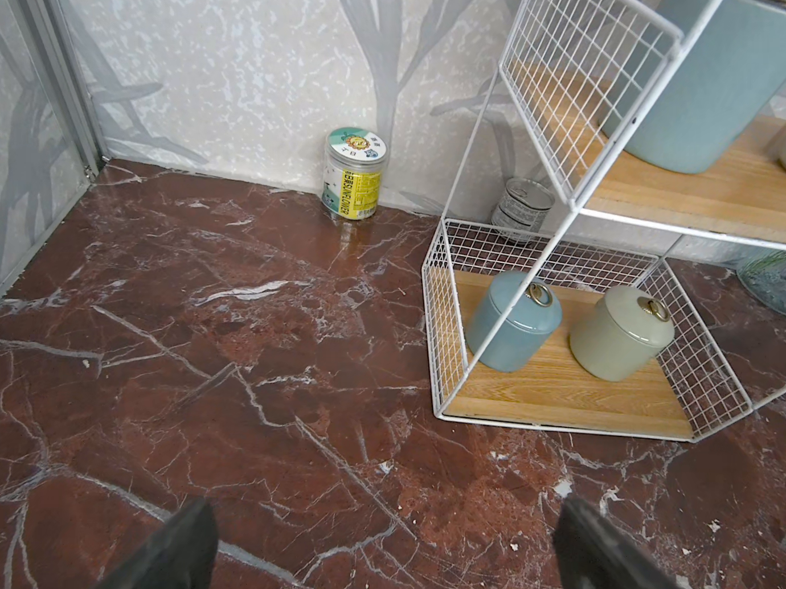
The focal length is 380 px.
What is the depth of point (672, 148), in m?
0.237
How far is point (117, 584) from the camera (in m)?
0.068
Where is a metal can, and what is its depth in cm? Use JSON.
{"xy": [354, 145], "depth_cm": 49.3}
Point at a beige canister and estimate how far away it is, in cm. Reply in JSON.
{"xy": [627, 330], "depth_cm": 38.8}
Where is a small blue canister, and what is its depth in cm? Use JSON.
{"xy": [532, 321], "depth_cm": 36.2}
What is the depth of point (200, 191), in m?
0.508
